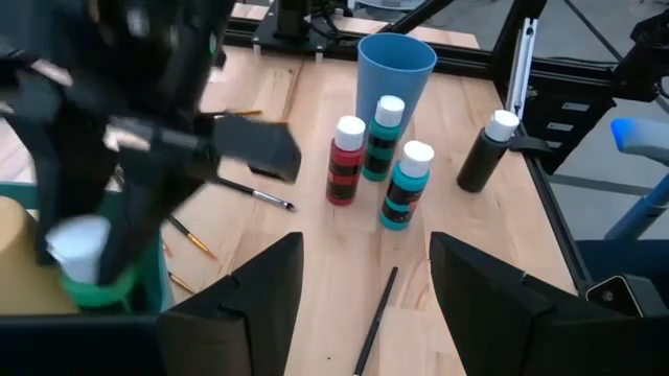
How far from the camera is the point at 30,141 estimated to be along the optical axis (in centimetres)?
15.8

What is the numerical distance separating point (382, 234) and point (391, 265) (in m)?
0.037

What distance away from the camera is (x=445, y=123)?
495mm

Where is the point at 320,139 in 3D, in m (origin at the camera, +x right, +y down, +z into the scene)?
(-0.022, -0.068, 0.445)

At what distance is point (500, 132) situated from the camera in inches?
13.55

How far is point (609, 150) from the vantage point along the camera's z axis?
184.3 cm

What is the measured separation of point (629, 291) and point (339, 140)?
0.898 ft

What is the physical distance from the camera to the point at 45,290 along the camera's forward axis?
20.7cm

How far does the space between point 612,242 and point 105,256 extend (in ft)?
2.870

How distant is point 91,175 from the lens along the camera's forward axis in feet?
0.596

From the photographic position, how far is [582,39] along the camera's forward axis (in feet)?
9.471

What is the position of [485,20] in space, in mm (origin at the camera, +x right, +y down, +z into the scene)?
(1307, -1505, 2959)

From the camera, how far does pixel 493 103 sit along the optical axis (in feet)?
1.786

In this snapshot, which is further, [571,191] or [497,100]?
[571,191]

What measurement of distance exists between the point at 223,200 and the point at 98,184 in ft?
0.586

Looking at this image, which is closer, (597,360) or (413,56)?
(597,360)

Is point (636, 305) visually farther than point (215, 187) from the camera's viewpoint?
No
